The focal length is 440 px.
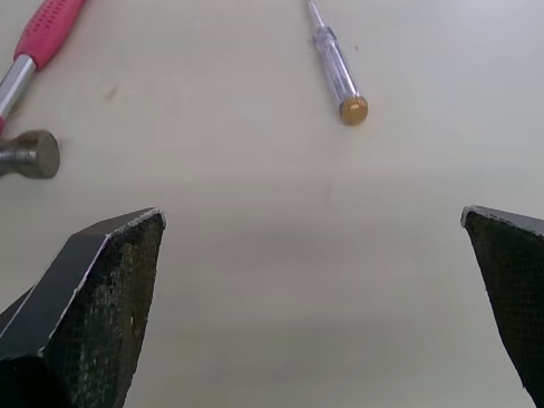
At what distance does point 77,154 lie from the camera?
186mm

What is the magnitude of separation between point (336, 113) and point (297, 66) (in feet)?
0.128

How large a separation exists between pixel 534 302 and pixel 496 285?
0.044ft

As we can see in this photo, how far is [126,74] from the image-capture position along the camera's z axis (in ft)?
0.728

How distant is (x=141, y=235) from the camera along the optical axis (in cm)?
8.8

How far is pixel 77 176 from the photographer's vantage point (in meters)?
0.178

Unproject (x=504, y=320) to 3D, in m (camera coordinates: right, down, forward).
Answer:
(0.046, 0.023, 0.086)

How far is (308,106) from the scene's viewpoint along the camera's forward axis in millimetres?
199

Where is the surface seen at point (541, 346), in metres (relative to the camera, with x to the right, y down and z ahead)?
(0.046, 0.024, 0.074)

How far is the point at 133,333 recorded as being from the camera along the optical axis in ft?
0.262

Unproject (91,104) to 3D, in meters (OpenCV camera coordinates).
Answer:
(-0.086, -0.048, 0.207)

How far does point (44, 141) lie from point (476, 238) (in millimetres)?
166

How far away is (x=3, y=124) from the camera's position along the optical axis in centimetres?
19.8

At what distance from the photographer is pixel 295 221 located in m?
0.155

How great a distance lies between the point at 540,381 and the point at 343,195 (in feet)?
0.323

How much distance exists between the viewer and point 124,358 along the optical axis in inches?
2.96
